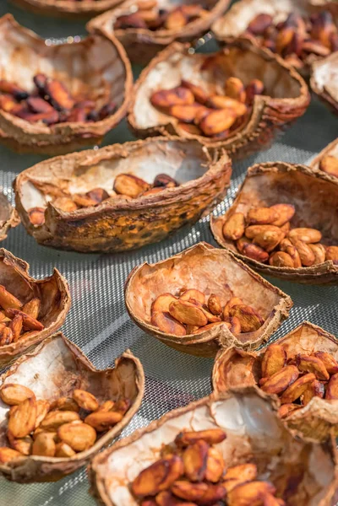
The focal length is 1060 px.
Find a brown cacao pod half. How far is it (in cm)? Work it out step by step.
Location: (122, 212)
Edges: (19, 212), (231, 173)
Size in the image = √((231 − 19)² + (212 − 173)²) = 216 px
Real size ≈ 14.0 cm
Distance from the camera = focal length × real size / size in the image = 1060 × 14.0 / 216 = 68.7 cm
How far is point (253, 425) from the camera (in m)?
0.573
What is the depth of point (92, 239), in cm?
68.0
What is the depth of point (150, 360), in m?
0.654
